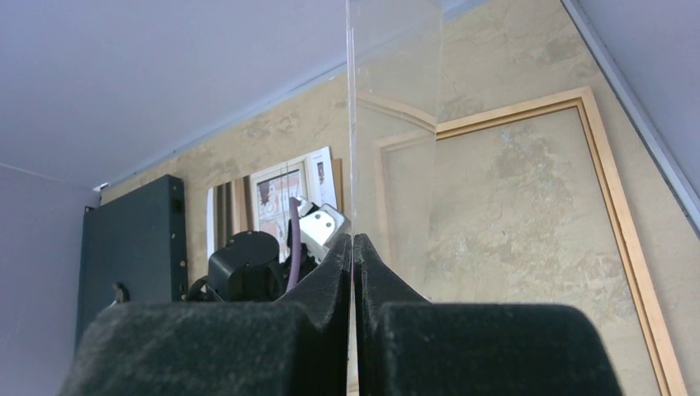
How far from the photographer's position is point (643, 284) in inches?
17.08

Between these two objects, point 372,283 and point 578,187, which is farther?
point 578,187

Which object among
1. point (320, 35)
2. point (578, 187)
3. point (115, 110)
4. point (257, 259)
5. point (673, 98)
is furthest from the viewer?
point (115, 110)

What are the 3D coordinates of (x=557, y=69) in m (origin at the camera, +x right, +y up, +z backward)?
(0.306, 0.205, -0.542)

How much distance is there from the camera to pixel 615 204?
465 mm

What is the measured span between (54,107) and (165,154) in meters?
0.23

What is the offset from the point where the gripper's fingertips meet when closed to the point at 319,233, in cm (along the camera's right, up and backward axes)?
(-4.1, -1.9, -26.5)

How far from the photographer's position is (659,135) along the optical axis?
465mm

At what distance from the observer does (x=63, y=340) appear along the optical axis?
2.554 ft

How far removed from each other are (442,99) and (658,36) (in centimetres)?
28.4

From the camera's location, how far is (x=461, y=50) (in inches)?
24.19

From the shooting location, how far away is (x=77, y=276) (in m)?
0.85

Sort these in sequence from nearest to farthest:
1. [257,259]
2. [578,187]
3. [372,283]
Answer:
[372,283], [257,259], [578,187]

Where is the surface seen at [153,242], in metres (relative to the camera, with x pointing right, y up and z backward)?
(-0.422, -0.079, -0.741)

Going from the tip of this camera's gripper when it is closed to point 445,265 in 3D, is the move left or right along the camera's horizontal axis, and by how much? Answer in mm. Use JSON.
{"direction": "right", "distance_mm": 135}

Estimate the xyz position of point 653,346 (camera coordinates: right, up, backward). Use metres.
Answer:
(0.351, -0.168, -0.419)

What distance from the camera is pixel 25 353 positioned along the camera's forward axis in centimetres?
71.4

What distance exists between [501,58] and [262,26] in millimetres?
401

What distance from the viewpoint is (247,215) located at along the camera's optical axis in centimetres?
71.2

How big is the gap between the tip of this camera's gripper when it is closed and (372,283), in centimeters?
5.9

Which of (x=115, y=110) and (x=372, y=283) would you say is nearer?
(x=372, y=283)

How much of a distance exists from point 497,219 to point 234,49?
53.0cm

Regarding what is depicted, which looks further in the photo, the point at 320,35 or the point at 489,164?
the point at 320,35

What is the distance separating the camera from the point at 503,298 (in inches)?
19.50

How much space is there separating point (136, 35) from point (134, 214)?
39.0 centimetres

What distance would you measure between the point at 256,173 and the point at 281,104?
15.6 cm

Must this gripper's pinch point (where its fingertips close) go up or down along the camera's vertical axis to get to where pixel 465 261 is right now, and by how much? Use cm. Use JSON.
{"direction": "down", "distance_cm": 7.0}
